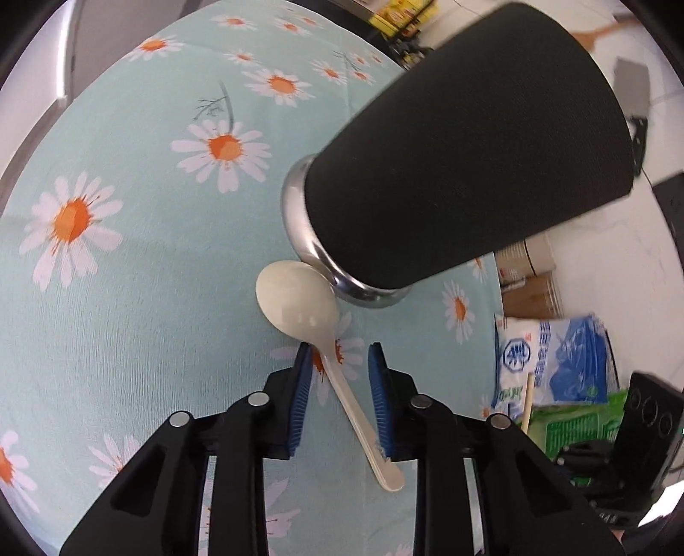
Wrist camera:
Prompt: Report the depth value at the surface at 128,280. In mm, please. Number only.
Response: 84

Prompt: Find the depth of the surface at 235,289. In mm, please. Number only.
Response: 115

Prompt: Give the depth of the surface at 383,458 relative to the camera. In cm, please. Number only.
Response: 13.3

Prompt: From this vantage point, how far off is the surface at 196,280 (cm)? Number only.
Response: 10.5

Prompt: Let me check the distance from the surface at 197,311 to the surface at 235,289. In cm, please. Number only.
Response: 2.1

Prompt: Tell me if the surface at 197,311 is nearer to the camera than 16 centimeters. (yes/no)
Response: Yes.

